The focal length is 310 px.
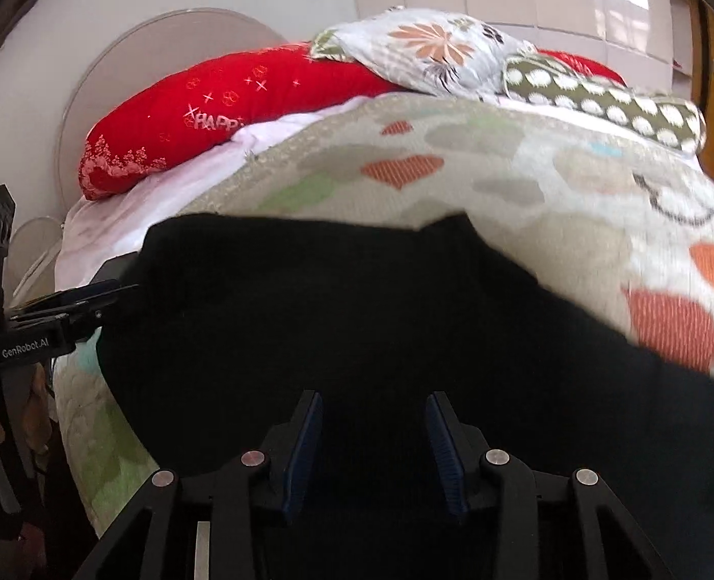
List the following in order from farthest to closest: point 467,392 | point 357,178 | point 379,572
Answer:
point 357,178, point 467,392, point 379,572

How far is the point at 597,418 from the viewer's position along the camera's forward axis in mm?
104

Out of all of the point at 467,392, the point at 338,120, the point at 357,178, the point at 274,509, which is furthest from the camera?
the point at 338,120

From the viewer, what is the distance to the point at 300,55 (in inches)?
23.17

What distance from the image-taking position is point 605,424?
0.332 ft

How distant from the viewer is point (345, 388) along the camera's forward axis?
0.142 meters

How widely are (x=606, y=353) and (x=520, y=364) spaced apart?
0.053m

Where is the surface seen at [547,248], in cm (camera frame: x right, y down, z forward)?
(13.3, -3.2, 19.1)

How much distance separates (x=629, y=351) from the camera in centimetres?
11.8

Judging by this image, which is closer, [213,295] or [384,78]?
[213,295]

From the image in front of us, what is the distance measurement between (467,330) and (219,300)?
15.8 cm

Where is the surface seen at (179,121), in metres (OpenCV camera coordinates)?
(-0.437, -0.423, 0.599)

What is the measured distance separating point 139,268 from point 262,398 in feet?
0.611

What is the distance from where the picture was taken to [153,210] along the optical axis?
48.2 centimetres

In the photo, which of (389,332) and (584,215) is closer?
(389,332)

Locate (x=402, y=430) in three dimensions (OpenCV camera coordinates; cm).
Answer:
(1.9, 6.0, 12.3)

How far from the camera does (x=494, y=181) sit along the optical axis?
0.269 meters

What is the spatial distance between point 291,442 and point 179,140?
0.820 metres

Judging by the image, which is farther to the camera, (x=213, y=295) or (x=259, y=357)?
(x=213, y=295)

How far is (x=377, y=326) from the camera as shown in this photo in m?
0.161

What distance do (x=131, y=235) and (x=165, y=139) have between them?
0.366 m

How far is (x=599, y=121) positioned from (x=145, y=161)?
39.90 inches

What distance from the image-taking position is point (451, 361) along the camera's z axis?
139mm
